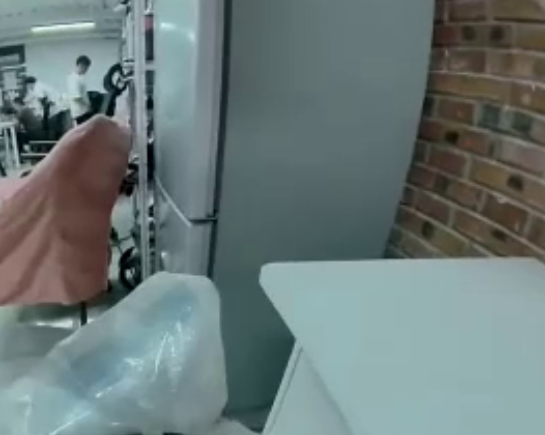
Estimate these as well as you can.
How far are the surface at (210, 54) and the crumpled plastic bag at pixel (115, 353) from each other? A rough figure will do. 0.54 m.
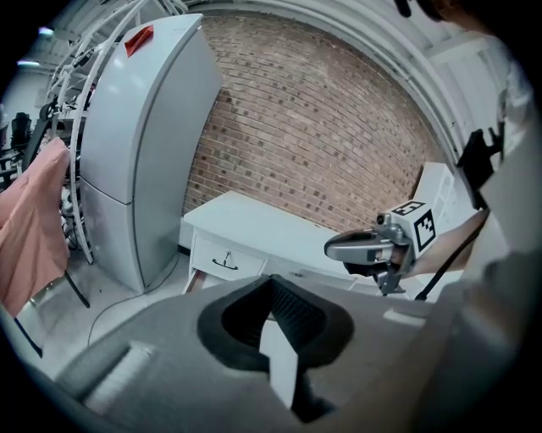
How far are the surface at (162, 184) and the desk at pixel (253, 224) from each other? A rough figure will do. 0.58 m.
